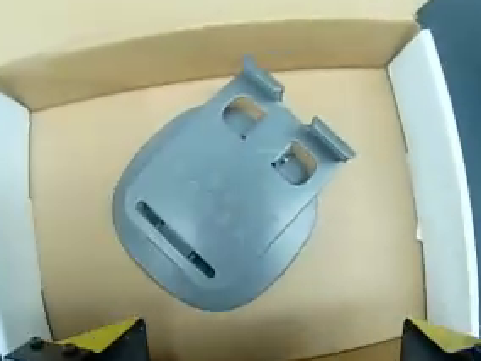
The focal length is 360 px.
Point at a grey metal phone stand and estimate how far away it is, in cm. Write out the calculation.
Pixel: (219, 209)
Opposite edges: (153, 278), (294, 115)
Apparent span = √((294 − 153)² + (278 − 115)²) = 216 px
True span ≈ 9.8 cm
Distance = focal length × true span ÷ apparent span = 360 × 9.8 ÷ 216 = 16.3 cm
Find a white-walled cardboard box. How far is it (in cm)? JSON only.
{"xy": [2, 229], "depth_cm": 12.5}
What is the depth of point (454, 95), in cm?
18.0
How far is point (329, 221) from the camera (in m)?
0.167
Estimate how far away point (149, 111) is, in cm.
16.2
